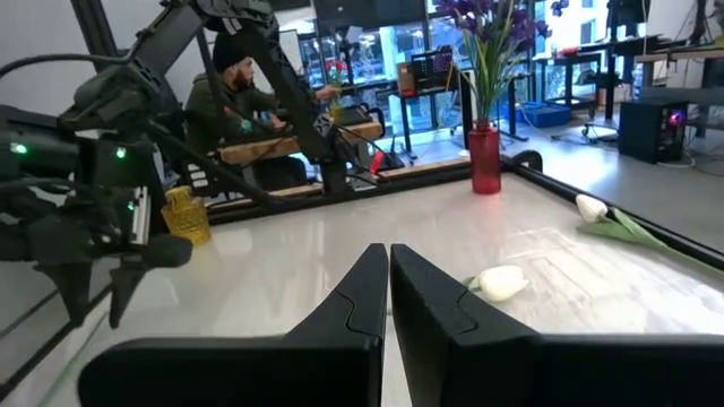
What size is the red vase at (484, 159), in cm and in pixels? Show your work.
Physical span ~ 13.5 cm
Edges: (483, 121), (485, 193)
Apparent span = sqrt((485 - 483)**2 + (193 - 121)**2) = 72 px
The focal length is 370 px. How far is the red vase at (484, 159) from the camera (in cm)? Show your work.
Depth = focal length * physical span / apparent span = 370 * 13.5 / 72 = 69.4 cm
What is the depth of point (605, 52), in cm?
371.3
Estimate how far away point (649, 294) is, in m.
0.35
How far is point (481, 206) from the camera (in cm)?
63.2
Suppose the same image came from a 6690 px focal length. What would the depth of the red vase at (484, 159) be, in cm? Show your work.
Depth = focal length * physical span / apparent span = 6690 * 13.5 / 72 = 1254.4 cm
